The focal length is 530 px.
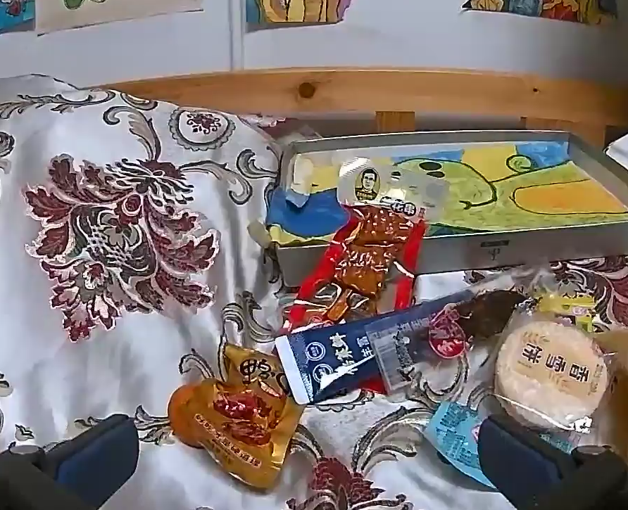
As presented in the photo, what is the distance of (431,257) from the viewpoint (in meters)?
0.403

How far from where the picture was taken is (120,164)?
430 mm

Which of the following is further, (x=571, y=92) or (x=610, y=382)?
(x=571, y=92)

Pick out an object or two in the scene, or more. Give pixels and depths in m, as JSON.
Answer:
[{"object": "golden-orange packet", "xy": [239, 421], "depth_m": 0.279}, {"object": "wooden bed rail", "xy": [373, 90], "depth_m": 0.617}, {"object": "shallow grey tray", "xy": [479, 245], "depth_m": 0.394}, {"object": "dark blue packet", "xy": [345, 357], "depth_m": 0.317}, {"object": "dark snack", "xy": [486, 311], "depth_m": 0.329}]

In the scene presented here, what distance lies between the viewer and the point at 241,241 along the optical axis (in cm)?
42.9

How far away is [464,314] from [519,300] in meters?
0.044

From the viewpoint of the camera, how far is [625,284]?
1.230 ft

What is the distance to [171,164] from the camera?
1.522ft

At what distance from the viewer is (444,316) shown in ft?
1.070

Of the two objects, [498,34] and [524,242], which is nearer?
[524,242]

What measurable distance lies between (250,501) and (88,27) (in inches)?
26.84

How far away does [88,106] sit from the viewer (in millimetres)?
460

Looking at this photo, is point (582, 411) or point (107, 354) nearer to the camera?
point (582, 411)

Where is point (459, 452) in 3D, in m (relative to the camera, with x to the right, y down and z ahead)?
(0.079, 0.106, 0.264)

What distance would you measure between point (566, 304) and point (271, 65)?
497mm

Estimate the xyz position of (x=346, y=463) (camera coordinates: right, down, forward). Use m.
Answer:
(0.018, 0.116, 0.277)

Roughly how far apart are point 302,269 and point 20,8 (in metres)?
0.630

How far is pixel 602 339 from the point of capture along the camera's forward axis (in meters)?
0.324
